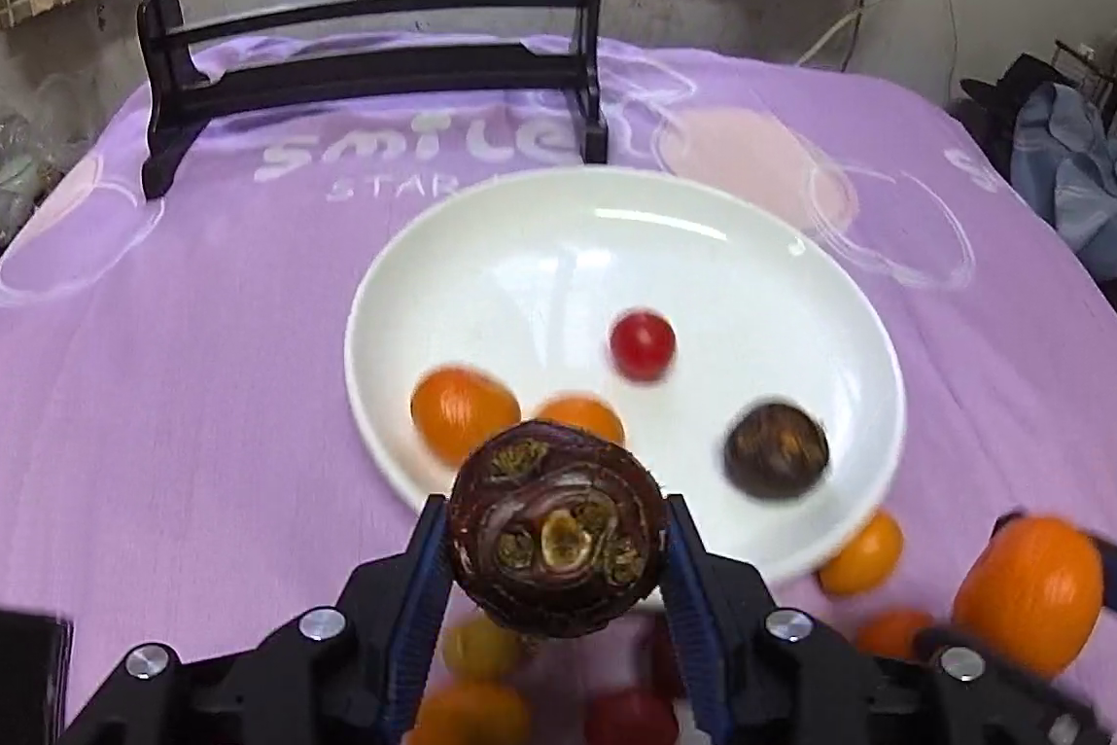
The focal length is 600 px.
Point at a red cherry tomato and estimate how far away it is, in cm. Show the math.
Position in the image: (640, 337)
Edge pixels: (642, 310), (642, 381)
Span in the image = 381 − 310 = 71 px
Real span ≈ 3.2 cm
Distance = focal length × real span / span in the image = 600 × 3.2 / 71 = 27.0 cm
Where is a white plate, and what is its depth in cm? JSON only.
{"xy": [510, 280], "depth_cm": 31.2}
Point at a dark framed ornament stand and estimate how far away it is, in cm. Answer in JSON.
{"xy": [186, 99], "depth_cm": 39.1}
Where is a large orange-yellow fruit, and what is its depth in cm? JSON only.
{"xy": [1029, 596], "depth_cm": 9.5}
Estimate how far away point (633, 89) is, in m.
0.49
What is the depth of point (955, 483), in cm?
25.1
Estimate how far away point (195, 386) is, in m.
0.26
